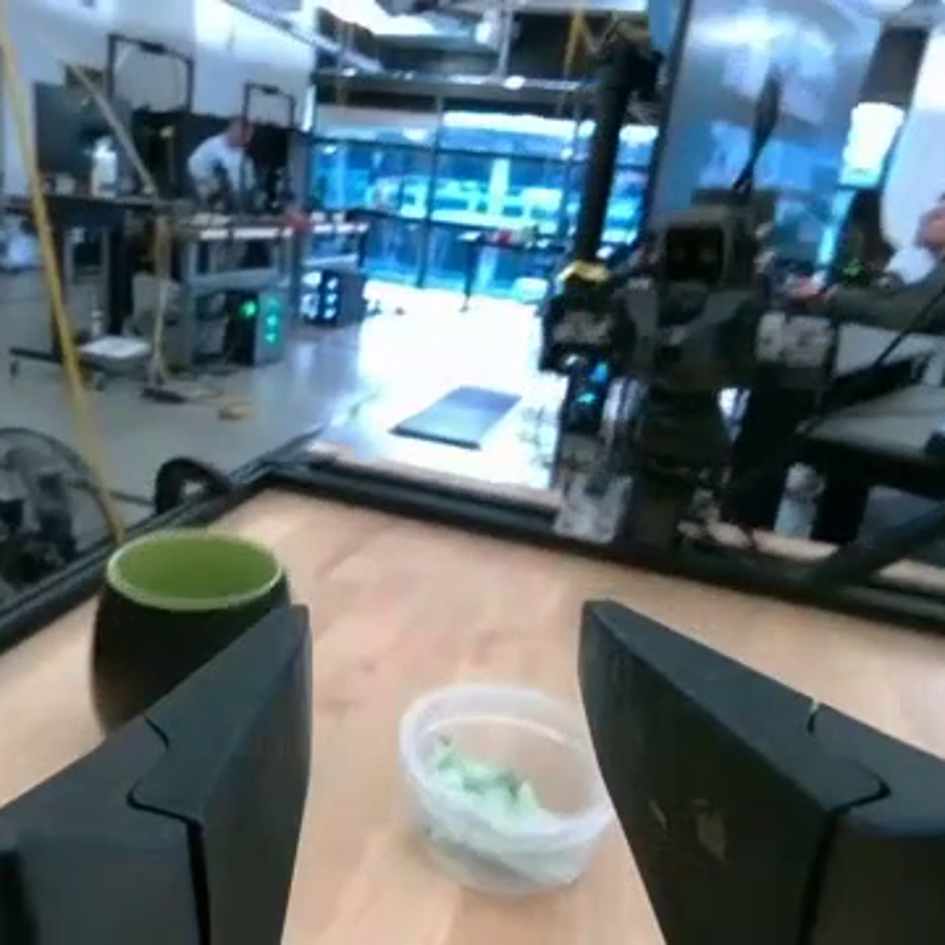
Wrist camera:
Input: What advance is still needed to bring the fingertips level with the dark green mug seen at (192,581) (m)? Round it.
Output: Only counting the approach direction, the dark green mug seen at (192,581) is forward of the fingertip plane by 0.31 m.
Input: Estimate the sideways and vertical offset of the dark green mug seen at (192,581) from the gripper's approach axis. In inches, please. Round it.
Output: To center the dark green mug seen at (192,581) on the tool axis, the gripper moves 4 in to the left and 6 in down.
